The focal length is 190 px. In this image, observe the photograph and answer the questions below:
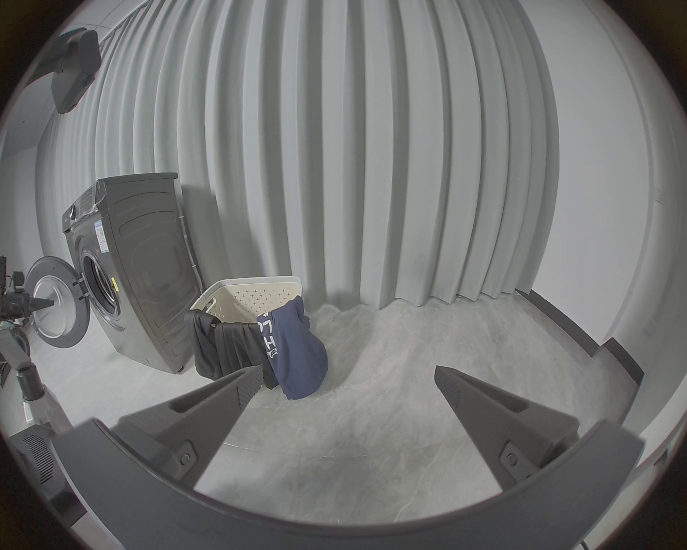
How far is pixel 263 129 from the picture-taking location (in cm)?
65.1

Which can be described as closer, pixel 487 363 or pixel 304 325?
pixel 304 325

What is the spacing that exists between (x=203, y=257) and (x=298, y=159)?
2.442ft

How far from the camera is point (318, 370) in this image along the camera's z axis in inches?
21.67

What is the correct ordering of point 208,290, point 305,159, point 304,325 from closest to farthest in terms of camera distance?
point 304,325, point 208,290, point 305,159

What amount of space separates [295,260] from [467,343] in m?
1.00

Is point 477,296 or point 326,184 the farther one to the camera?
point 477,296

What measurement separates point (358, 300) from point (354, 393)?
0.58 m

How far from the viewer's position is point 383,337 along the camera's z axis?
90.1 cm

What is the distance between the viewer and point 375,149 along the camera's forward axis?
29.63 inches

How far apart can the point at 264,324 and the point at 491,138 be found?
1251 millimetres

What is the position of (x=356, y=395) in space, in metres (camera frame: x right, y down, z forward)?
(0.046, 0.449, 0.619)

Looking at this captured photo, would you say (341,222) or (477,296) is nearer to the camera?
(341,222)

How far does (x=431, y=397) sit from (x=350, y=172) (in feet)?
3.26

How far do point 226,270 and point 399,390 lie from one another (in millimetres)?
1037

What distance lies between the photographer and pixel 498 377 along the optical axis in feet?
1.97

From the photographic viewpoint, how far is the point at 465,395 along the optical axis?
7.0 centimetres

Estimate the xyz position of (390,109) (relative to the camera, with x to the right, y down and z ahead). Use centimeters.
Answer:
(20.2, -71.5, 62.6)

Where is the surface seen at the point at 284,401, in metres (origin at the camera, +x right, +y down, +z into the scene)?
(-0.218, 0.468, 0.586)

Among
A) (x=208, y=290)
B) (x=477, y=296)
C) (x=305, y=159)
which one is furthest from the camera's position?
(x=477, y=296)

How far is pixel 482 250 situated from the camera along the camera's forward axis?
931 mm

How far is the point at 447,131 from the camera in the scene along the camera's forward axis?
66.0 centimetres

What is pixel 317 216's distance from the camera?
2.908 feet
